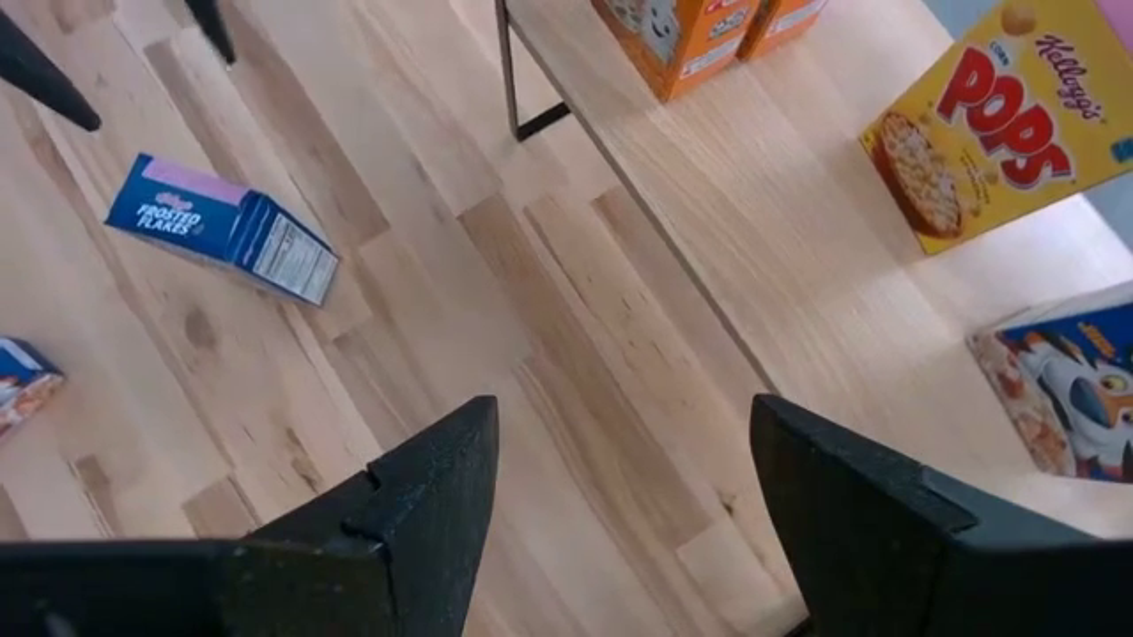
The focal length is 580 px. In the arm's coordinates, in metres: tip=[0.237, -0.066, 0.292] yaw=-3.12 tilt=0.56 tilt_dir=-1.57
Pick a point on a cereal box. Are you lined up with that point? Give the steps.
Cereal box: at (206, 218)
Going straight down, the gripper lands at: (586, 432)
Offset right in the image ≈ -0.201 m
Offset up in the image ≈ 0.105 m
Image right, in the arm's axes = (cos(yaw), sin(yaw)) = (cos(-3.12), sin(-3.12)) = (-1.000, -0.022)
Image up, in the arm's axes = (-sin(yaw), cos(yaw)) = (0.022, -1.000)
Move = offset right × image right + offset up × image up = -0.201 × (-1.000, -0.022) + 0.105 × (0.022, -1.000) = (0.203, -0.101) m
Goal = tip + move = (0.237, -0.066) + (0.203, -0.101) = (0.440, -0.167) m
Length of the move = √(0.203² + (-0.101)²) = 0.227 m
Lined up (within 0.02 m)? 0.227 ≥ 0.02, so no
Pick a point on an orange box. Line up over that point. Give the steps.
Orange box: at (678, 34)
Going straight down, the gripper lands at: (586, 432)
Offset right in the image ≈ 0.034 m
Offset up in the image ≈ 0.165 m
Image right, in the arm's axes = (cos(yaw), sin(yaw)) = (cos(-3.12), sin(-3.12)) = (-1.000, -0.022)
Image up, in the arm's axes = (-sin(yaw), cos(yaw)) = (0.022, -1.000)
Move = offset right × image right + offset up × image up = 0.034 × (-1.000, -0.022) + 0.165 × (0.022, -1.000) = (-0.030, -0.166) m
Goal = tip + move = (0.237, -0.066) + (-0.030, -0.166) = (0.207, -0.232) m
Length of the move = √((-0.030)² + (-0.166)²) = 0.169 m
Already lined up (within 0.02 m)? 0.169 ≥ 0.02, so no
